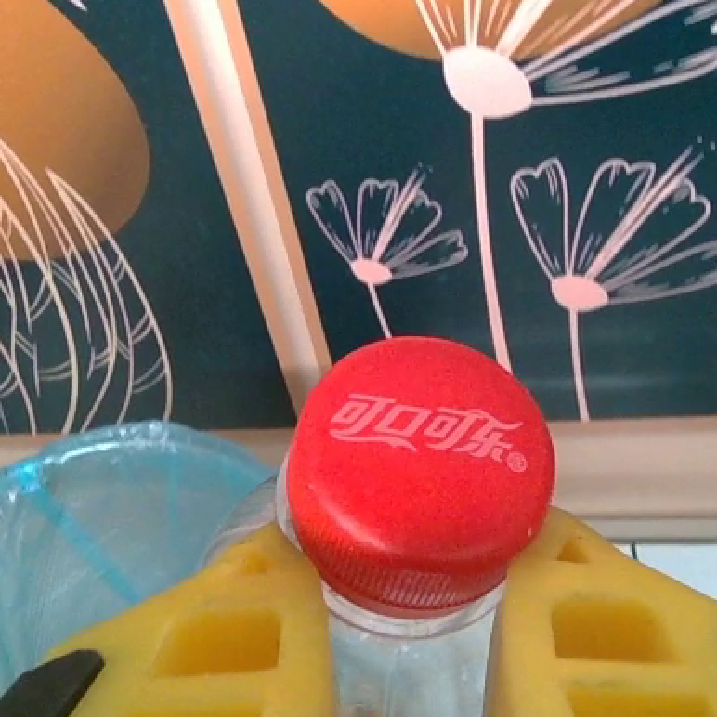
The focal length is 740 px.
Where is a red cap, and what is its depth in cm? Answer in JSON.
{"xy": [420, 467], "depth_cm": 7.5}
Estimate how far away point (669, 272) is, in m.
0.506
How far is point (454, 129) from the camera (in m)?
0.454
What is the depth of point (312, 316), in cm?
56.2
